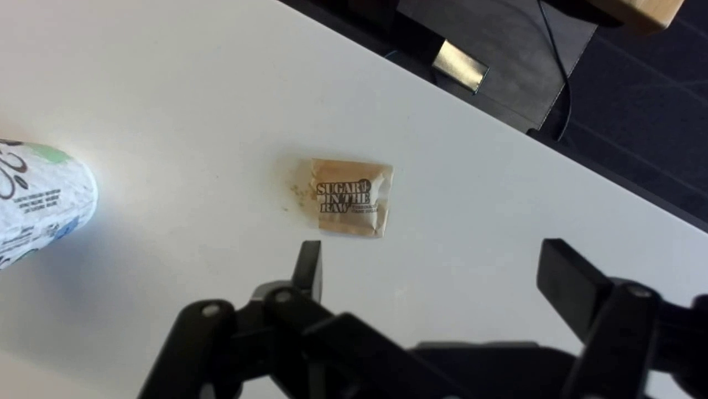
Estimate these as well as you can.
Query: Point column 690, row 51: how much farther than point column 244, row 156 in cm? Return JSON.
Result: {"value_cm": 75.3}
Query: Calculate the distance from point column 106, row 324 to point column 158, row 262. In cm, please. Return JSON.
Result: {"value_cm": 6.0}
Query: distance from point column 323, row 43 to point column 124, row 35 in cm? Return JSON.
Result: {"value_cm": 12.7}
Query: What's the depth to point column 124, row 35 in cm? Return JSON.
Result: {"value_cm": 25.9}
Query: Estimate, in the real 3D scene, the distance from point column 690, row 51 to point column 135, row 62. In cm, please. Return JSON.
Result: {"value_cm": 127.8}
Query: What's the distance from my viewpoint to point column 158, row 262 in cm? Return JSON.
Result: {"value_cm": 28.2}
